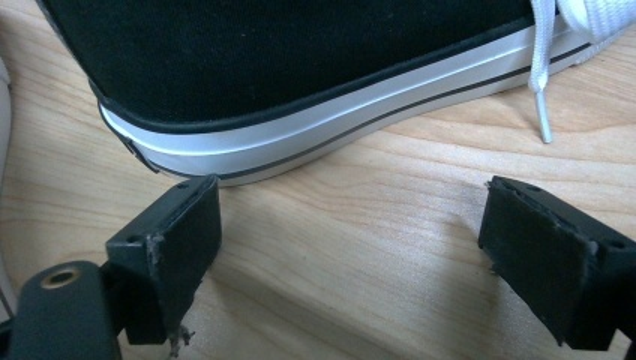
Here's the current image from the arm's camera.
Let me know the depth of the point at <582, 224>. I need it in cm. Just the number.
6.4

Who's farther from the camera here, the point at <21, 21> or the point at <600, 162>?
point at <21, 21>

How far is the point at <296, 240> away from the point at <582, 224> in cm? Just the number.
7.2

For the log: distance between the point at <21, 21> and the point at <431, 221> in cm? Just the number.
20.1

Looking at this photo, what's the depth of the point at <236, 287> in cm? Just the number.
9.7

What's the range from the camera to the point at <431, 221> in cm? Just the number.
10.6

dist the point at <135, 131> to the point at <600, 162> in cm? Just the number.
15.3

